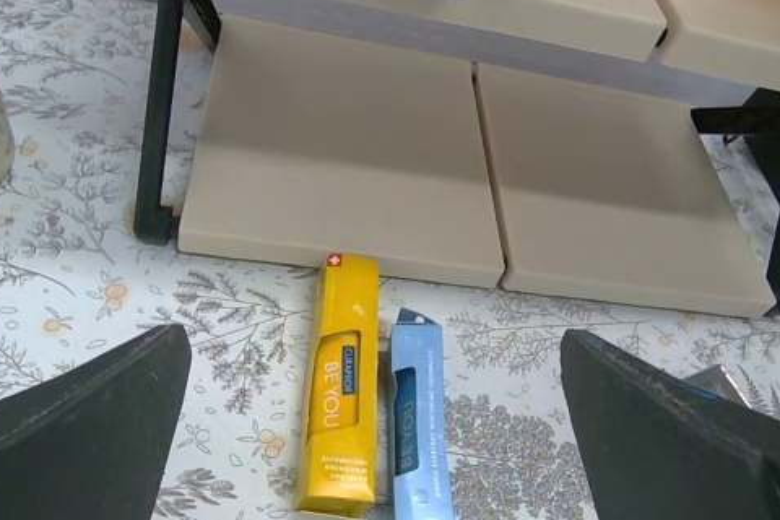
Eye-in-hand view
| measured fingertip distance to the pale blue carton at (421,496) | 9 in |
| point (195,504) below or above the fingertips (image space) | below |
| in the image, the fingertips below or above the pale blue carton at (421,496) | above |
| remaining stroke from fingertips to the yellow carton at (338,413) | 3 in |
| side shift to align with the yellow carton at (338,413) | 1 in left |
